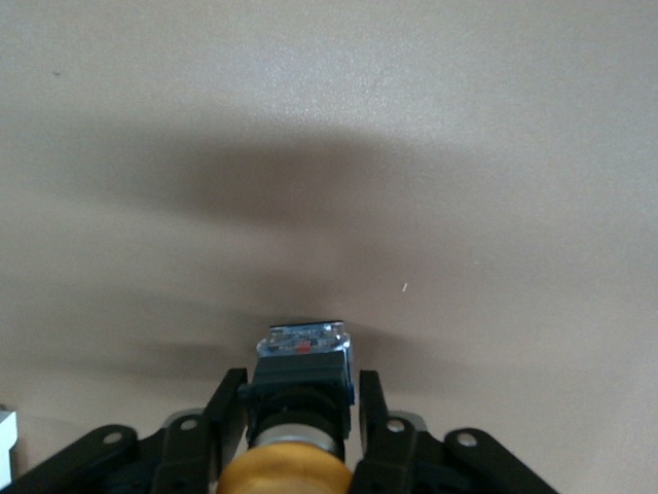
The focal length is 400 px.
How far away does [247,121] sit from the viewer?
149 millimetres

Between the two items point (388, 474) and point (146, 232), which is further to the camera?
point (146, 232)

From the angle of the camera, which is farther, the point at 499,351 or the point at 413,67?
the point at 499,351

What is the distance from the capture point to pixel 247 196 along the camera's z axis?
0.16 m

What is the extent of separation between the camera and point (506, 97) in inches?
5.86

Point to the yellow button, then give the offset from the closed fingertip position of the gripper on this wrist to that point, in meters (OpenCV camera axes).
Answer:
(293, 463), offset (0.001, -0.006, -0.065)

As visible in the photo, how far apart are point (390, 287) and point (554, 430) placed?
4.35 inches

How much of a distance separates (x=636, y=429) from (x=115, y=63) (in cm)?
27.7

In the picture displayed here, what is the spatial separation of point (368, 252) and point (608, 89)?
11.0 centimetres

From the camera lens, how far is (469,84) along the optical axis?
0.15 meters

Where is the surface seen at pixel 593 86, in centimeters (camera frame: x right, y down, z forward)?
(9.9, -6.1, 14.9)

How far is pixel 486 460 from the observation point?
0.326 ft

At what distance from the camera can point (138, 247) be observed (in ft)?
0.52

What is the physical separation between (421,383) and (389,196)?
0.284 feet

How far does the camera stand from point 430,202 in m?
0.16

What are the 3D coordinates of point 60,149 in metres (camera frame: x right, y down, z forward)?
(-0.103, -0.037, 0.149)

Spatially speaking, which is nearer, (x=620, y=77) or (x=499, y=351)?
(x=620, y=77)

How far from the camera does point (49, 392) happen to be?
0.576 feet
